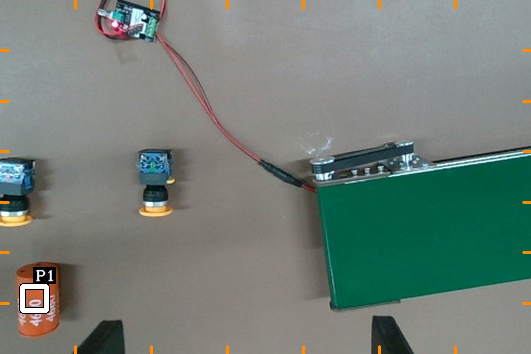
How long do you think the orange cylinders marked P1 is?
8.8cm
